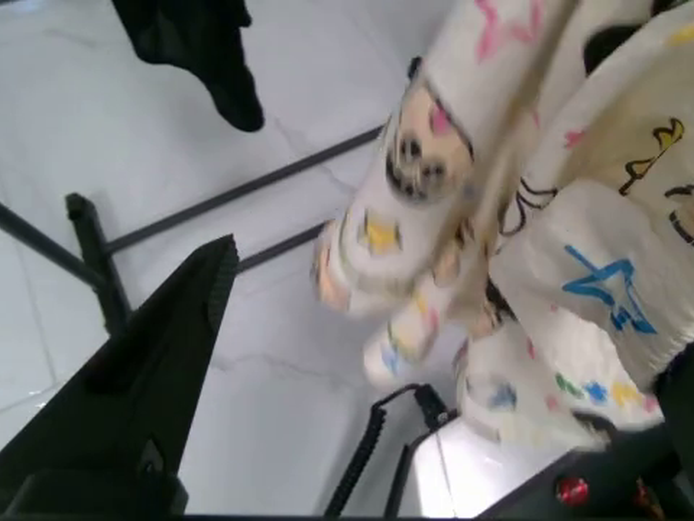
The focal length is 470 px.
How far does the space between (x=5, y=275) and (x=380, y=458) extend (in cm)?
71.2

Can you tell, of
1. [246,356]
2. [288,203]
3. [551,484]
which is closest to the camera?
[551,484]

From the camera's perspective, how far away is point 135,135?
965 mm

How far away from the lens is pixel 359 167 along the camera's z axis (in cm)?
92.4

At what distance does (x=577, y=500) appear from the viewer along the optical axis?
1.483ft

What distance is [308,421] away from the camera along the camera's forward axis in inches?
28.71

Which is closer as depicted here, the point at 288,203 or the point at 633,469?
the point at 633,469

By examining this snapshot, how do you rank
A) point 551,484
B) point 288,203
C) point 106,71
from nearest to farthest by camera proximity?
1. point 551,484
2. point 288,203
3. point 106,71

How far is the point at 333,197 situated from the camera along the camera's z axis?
0.89m

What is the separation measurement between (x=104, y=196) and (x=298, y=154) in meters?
0.37

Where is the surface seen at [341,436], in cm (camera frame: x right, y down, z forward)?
(-0.6, 26.9, 71.8)

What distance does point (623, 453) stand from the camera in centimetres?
46.3

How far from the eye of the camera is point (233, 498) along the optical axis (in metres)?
0.69

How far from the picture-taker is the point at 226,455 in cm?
71.4

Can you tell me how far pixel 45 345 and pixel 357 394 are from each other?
1.694ft

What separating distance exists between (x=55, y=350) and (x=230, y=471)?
35.4 centimetres

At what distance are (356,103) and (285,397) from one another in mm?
603

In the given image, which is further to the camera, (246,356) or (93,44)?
(93,44)

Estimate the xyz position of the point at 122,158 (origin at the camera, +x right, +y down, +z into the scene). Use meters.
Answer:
(-0.435, -0.198, 0.943)

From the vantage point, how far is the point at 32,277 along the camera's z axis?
2.775ft

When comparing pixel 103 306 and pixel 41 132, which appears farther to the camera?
pixel 41 132

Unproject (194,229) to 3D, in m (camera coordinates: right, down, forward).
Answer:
(-0.275, -0.056, 0.874)

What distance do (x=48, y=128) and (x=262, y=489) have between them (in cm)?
81.4
